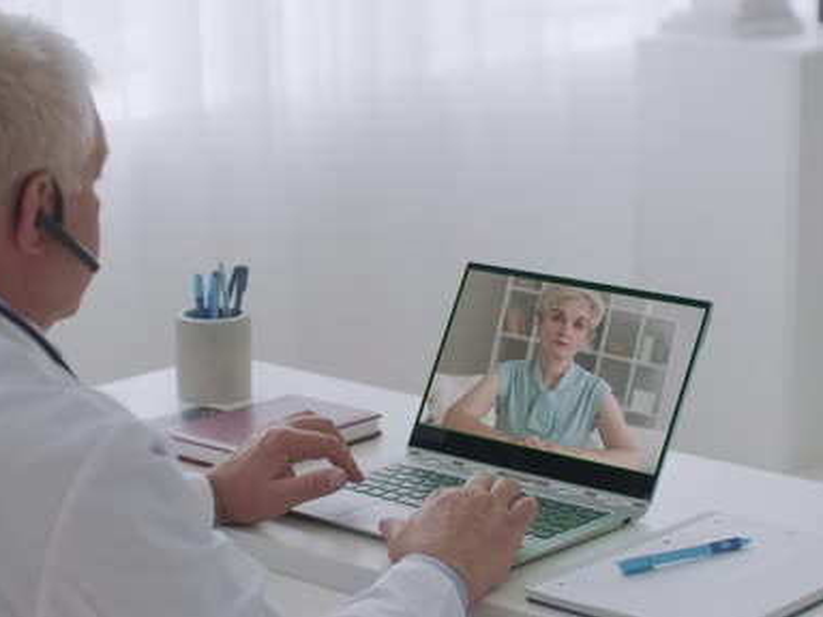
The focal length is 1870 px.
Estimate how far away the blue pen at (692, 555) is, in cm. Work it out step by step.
Edges: (618, 569), (751, 539)
Physical size across the line of sight ≈ 12.0 cm
Apparent size = √((751 - 618)² + (569 - 539)²) = 136 px
Depth = focal length · physical size / apparent size = 1870 · 12.0 / 136 = 165.0 cm
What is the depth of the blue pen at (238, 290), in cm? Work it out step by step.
Edges: (243, 264), (231, 316)
Physical size across the line of sight ≈ 6.3 cm
Apparent size = √((243 - 231)² + (316 - 264)²) = 53 px
Depth = focal length · physical size / apparent size = 1870 · 6.3 / 53 = 222.3 cm
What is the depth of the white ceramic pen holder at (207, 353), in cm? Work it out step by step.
Edges: (212, 318), (212, 407)
Physical size across the line of sight ≈ 10.3 cm
Apparent size = 407 - 318 = 89 px
Depth = focal length · physical size / apparent size = 1870 · 10.3 / 89 = 216.4 cm
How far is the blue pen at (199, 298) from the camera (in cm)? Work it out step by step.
Edges: (199, 273), (199, 317)
Physical size across the line of sight ≈ 5.2 cm
Apparent size = 317 - 273 = 44 px
Depth = focal length · physical size / apparent size = 1870 · 5.2 / 44 = 221.0 cm
